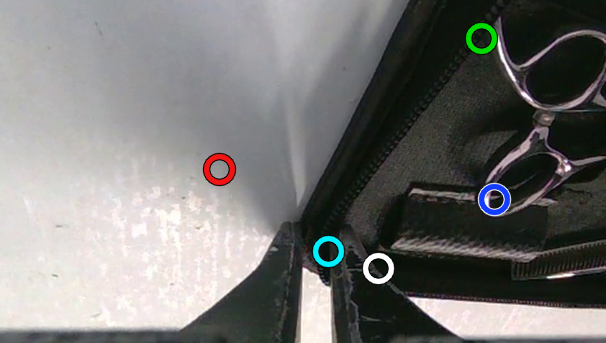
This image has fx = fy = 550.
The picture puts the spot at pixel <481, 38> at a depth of 11.5 centimetres.
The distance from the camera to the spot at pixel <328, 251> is 12.7 centimetres.
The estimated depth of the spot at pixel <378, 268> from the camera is 15.9 centimetres.
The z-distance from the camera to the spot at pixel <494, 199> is 15.0 centimetres.
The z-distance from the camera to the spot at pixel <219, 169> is 13.2 centimetres.
